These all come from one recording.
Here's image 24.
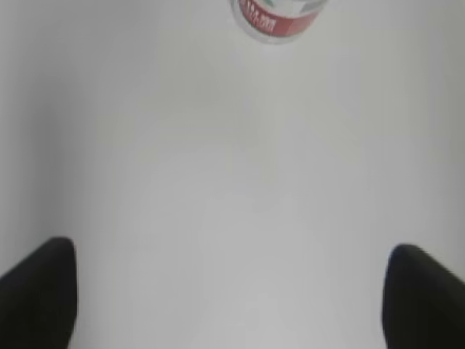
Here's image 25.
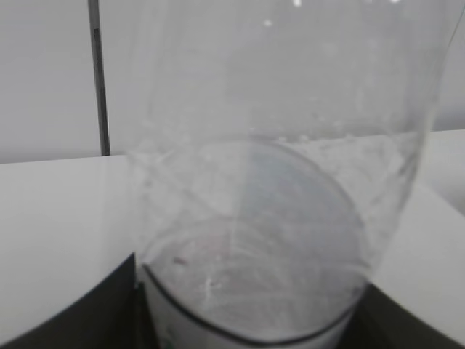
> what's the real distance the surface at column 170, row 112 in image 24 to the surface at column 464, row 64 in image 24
Looks like 234 millimetres.
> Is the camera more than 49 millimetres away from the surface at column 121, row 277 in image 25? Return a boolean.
true
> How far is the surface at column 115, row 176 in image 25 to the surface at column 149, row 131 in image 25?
I'd say 59 millimetres.
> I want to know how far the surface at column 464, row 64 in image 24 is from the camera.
It's about 407 millimetres away.
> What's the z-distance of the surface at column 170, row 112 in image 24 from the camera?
It's about 395 millimetres away.
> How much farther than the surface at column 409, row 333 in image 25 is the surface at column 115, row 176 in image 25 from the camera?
Just about 251 millimetres.
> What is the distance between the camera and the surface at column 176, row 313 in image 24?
Around 391 millimetres.
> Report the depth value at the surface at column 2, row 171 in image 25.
Estimated at 310 millimetres.
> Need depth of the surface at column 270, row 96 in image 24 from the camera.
Looks like 399 millimetres.
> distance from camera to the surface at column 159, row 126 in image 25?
Depth: 355 millimetres.
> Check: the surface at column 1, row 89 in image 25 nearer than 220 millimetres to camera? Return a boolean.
false
